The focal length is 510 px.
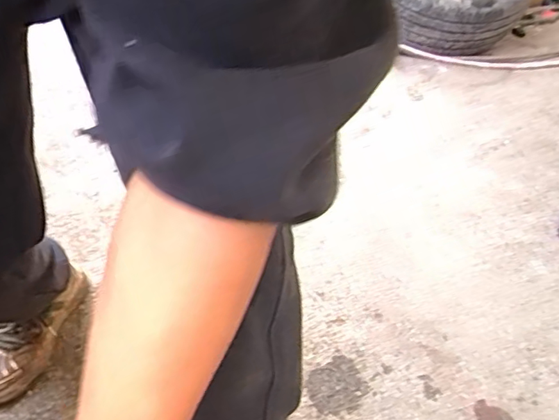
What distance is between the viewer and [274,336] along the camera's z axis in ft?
1.28

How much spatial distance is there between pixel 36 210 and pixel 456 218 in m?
0.94

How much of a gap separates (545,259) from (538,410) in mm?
373

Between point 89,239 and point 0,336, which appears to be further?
point 89,239

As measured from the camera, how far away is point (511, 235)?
3.557 ft

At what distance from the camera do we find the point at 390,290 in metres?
0.97

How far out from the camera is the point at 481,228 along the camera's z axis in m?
1.12

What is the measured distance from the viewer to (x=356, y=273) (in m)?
1.00

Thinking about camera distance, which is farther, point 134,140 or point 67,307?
point 67,307

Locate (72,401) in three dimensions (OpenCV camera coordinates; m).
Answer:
(-0.321, 0.296, 0.772)

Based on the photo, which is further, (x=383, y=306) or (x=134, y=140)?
(x=383, y=306)

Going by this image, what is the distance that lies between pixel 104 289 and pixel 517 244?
1.00 metres

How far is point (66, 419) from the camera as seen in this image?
2.459 feet

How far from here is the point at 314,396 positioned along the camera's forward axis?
77.8 centimetres

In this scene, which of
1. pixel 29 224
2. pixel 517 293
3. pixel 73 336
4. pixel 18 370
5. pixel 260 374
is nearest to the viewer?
pixel 260 374

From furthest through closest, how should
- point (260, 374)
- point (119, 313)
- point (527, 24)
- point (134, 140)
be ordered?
point (527, 24) → point (260, 374) → point (119, 313) → point (134, 140)

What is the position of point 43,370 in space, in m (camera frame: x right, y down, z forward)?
(-0.382, 0.260, 0.809)

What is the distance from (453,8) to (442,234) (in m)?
1.11

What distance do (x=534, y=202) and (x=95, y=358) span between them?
3.832ft

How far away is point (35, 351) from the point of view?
0.80 metres

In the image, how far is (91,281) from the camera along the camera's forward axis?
0.98 metres

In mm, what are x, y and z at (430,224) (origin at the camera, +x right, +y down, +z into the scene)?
(332, 33, 1131)

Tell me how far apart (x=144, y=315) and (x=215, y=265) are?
1.66 inches
